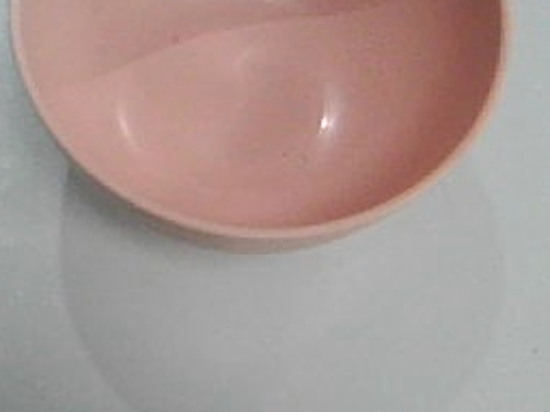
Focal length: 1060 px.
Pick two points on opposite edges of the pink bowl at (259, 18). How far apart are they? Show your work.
Actual span ≈ 13.5 cm
Opposite edges: (14, 33), (503, 33)
Span in the image = 503 - 14 = 489 px
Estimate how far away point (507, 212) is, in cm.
33.9
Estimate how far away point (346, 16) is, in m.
0.345
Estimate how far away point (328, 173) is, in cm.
32.4
